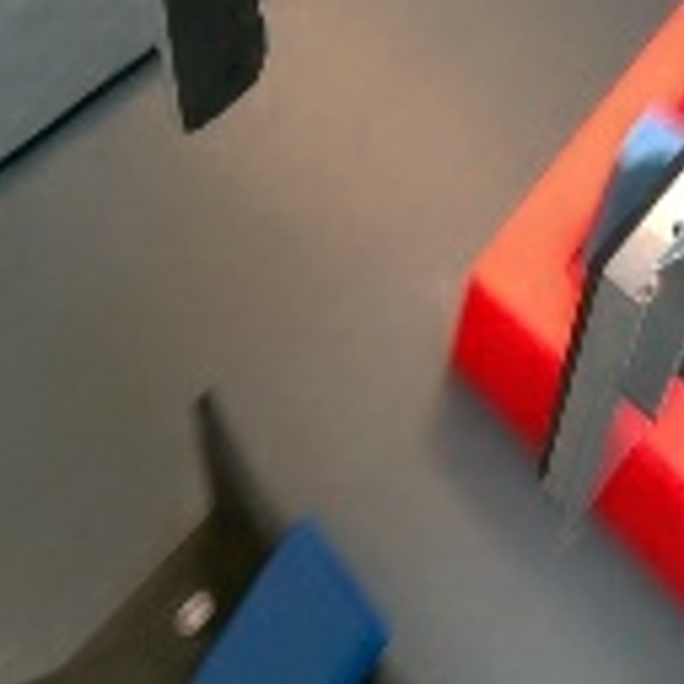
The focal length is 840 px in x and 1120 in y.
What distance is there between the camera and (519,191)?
40.9 centimetres

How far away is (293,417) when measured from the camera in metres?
0.354

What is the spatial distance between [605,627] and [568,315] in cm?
9.3

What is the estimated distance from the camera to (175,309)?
0.372 m

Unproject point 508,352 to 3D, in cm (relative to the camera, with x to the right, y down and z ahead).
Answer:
(6.6, 0.3, 33.5)

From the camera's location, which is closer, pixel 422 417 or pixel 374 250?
pixel 422 417

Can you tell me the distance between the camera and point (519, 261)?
33.0 centimetres

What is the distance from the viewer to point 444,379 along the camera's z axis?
365 mm

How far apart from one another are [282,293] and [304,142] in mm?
67

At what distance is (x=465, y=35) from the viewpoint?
0.449 metres

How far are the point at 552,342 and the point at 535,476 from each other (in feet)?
0.173

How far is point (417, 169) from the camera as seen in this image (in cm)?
41.0

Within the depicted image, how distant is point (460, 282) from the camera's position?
0.386 metres

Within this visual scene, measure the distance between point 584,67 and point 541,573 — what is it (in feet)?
0.701

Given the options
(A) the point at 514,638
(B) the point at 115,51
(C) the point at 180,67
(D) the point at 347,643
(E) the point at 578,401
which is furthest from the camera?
(B) the point at 115,51

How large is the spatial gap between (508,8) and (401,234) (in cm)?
13.1

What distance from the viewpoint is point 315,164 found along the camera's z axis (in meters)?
0.409

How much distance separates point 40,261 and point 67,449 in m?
0.074

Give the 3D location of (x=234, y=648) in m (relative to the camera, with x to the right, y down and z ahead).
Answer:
(-0.034, 0.072, 0.259)

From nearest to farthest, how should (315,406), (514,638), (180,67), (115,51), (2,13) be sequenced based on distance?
(180,67) < (514,638) < (315,406) < (2,13) < (115,51)

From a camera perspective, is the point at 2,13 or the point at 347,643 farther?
the point at 2,13

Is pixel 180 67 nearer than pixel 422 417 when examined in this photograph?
Yes

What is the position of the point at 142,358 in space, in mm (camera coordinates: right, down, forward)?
(-86, 5, 362)
